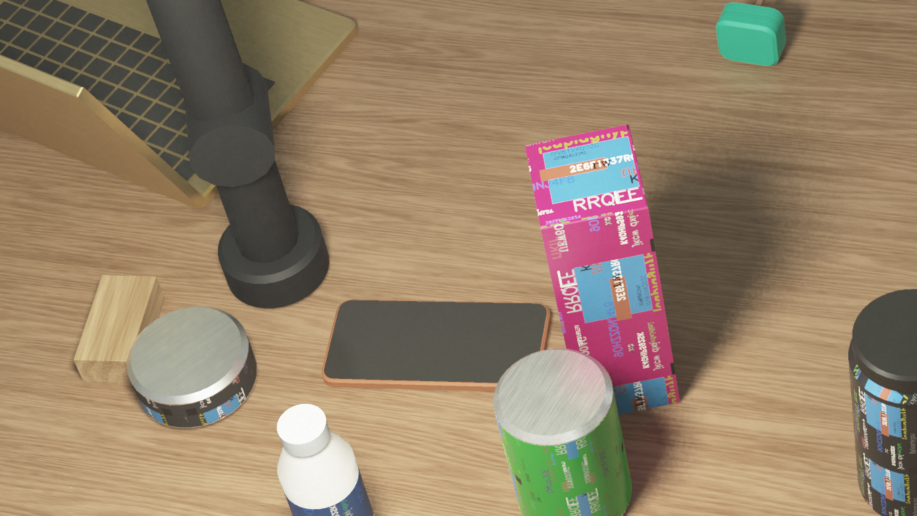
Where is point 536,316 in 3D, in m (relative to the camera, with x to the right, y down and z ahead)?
(0.053, 0.040, 1.679)

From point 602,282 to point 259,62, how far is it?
0.465 meters

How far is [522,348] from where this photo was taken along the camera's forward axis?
1663 millimetres

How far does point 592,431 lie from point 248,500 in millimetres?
267

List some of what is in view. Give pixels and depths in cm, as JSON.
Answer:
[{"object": "box", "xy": [605, 261], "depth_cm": 150.9}, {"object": "phone", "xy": [431, 343], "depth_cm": 167.9}]

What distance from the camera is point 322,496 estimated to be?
1.504 meters

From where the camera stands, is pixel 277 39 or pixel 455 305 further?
pixel 277 39

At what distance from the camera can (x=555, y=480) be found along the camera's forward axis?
1511 mm

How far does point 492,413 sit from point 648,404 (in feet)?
0.345

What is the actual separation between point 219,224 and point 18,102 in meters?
0.168

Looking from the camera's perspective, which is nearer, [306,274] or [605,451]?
[605,451]

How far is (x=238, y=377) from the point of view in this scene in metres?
1.661

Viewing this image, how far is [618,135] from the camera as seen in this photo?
4.986 ft

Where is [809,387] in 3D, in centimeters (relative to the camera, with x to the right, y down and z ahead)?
(23.0, 8.5, 161.2)

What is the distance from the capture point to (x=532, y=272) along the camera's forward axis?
1.716 metres

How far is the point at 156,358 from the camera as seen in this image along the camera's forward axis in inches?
65.97

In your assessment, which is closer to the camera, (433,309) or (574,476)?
(574,476)

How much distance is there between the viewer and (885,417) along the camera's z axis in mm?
1447
